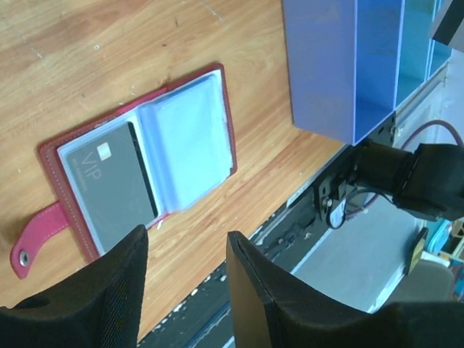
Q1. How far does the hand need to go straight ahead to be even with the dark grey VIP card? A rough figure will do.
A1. 4 inches

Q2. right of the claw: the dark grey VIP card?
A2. no

